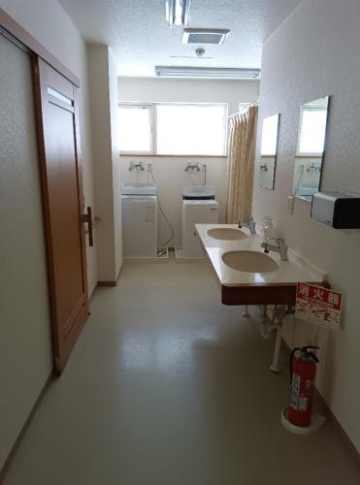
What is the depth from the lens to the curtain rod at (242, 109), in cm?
375.6
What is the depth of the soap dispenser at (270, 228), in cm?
271.9
